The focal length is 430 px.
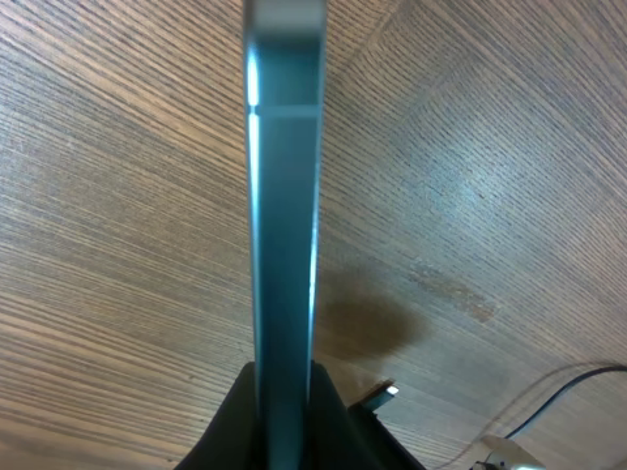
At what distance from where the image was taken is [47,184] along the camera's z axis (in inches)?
7.00

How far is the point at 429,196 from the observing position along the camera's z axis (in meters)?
0.22

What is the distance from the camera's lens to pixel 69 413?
0.27 metres

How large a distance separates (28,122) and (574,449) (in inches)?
21.47

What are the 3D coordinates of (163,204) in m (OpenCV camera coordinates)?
(-0.070, -0.014, 0.194)

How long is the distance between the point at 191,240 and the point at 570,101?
19.3 cm

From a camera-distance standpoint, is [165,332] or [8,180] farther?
[165,332]

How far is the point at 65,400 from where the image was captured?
263 mm

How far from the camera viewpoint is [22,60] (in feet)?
0.49

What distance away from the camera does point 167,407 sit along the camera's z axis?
0.29m

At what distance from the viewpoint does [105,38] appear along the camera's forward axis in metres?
0.15

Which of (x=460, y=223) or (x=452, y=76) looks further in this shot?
(x=460, y=223)

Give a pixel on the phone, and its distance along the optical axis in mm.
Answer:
(285, 196), 55 mm

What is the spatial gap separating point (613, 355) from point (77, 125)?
0.41 meters

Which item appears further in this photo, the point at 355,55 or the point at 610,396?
the point at 610,396

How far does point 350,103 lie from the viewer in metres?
0.18

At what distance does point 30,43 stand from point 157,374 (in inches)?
7.77

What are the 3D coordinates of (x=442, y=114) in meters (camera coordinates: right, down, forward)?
(0.058, -0.055, 0.196)
